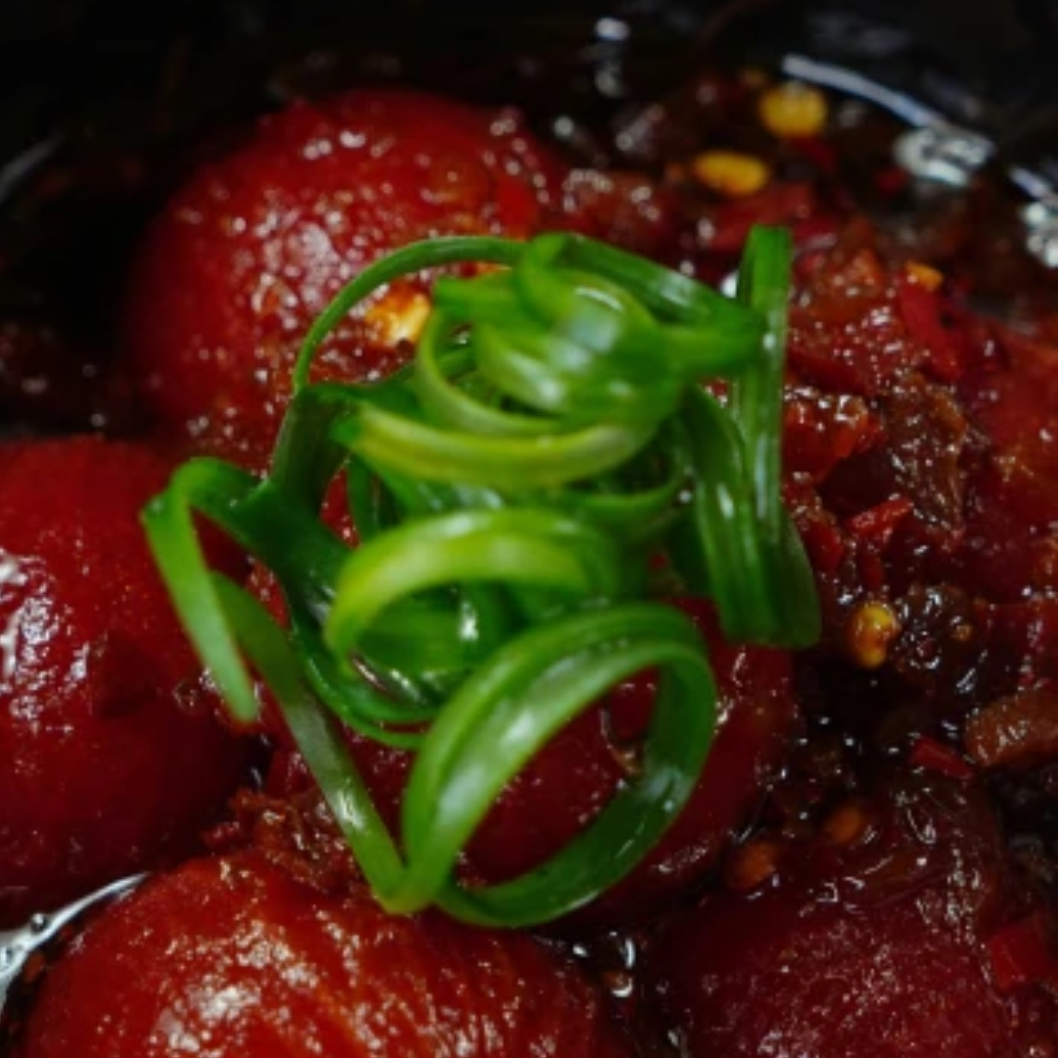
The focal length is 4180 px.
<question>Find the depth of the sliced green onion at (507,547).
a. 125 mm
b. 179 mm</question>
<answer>b</answer>
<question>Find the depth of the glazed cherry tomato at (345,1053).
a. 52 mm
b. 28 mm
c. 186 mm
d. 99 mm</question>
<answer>c</answer>
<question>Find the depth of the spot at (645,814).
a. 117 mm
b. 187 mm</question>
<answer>b</answer>
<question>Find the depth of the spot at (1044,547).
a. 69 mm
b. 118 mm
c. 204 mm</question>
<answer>c</answer>
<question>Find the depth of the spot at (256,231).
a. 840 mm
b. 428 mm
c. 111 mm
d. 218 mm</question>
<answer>d</answer>
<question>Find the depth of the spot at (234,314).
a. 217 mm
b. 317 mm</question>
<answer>a</answer>
